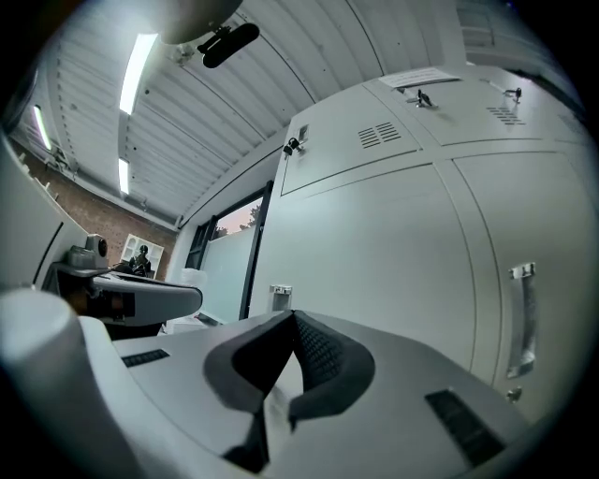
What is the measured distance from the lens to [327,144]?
0.261 metres

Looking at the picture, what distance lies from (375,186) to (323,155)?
5.50 inches

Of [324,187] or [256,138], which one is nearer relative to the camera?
[324,187]

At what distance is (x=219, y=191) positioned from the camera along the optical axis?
2.023 meters

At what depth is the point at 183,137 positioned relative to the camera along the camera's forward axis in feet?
4.357

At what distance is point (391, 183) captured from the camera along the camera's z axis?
0.155 meters

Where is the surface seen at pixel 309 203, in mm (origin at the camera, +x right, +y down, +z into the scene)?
(20, -61, 226)

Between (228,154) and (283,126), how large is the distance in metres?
0.870

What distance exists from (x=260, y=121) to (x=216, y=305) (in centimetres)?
229.6

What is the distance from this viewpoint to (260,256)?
0.247 metres

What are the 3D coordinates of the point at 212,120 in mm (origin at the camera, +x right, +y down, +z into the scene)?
(-983, -1411, 1201)

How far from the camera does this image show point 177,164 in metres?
1.721

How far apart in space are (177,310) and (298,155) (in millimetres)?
356

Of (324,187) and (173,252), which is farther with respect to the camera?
(173,252)

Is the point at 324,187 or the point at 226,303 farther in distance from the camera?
the point at 226,303

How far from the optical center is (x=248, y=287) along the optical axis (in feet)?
4.005

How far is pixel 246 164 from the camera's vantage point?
65.89 inches
